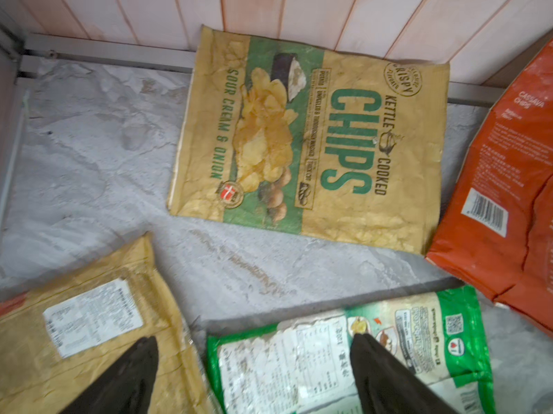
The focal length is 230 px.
Question: Is the arm lined up on the CHIPS bag at x=309, y=150, give or take 4 cm? Answer yes or no.
Answer: no

Question: What is the depth gap between the gripper fingertips and the CHIPS bag at x=309, y=150, along the approach direction only?
Answer: Estimated 20.6 cm.

